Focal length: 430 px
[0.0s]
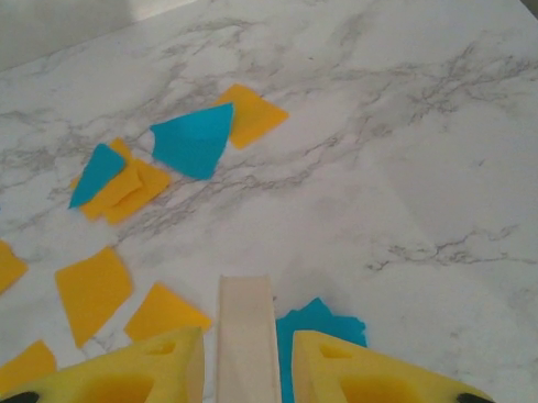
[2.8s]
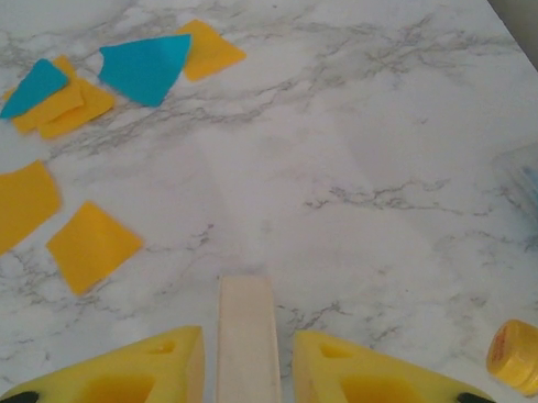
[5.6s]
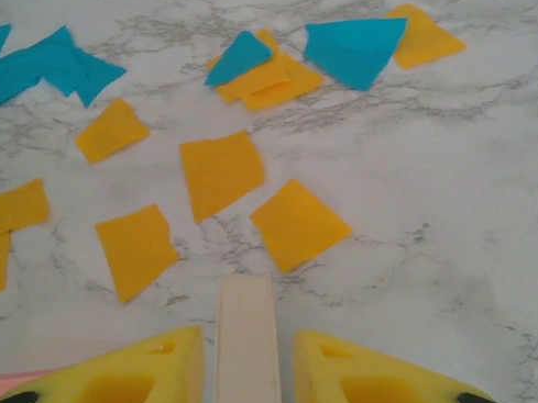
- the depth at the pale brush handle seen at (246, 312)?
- about 104 mm
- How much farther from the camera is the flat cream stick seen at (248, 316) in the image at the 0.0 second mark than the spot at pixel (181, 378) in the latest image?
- 28 mm
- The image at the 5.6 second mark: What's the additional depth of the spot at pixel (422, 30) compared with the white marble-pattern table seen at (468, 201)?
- about 70 mm
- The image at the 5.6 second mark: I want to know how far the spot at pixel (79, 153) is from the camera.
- about 325 mm
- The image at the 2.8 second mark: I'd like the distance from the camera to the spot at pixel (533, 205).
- about 283 mm
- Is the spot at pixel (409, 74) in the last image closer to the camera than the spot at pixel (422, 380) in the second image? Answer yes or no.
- no
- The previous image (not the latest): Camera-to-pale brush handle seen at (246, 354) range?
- about 92 mm
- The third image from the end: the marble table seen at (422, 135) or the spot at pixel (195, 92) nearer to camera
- the marble table seen at (422, 135)
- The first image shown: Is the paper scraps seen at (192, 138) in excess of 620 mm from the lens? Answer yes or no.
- no
